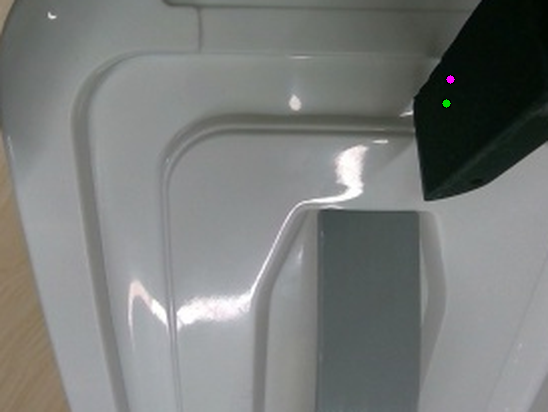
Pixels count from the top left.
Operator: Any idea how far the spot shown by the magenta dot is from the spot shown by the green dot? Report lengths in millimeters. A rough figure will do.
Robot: 4 mm
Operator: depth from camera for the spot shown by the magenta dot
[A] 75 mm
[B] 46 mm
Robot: A
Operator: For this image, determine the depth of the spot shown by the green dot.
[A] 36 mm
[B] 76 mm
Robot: B
